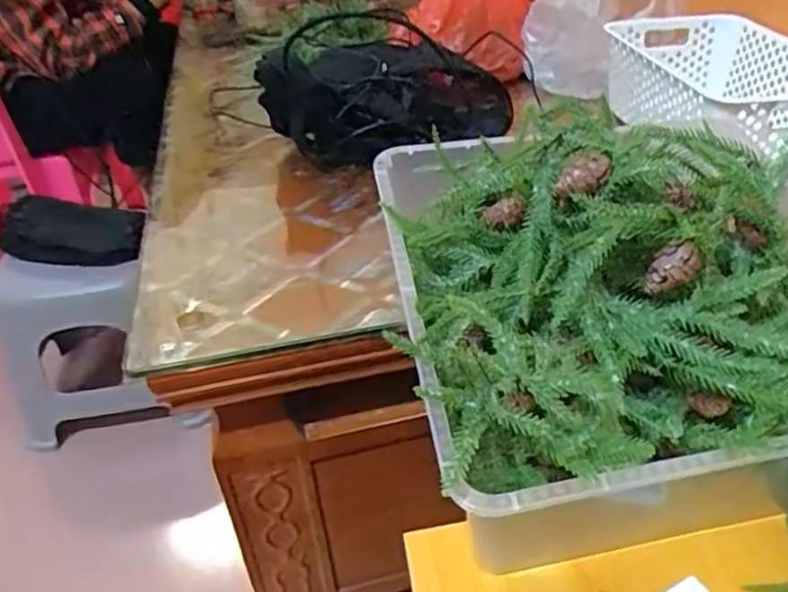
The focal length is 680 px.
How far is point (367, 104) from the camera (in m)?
0.809
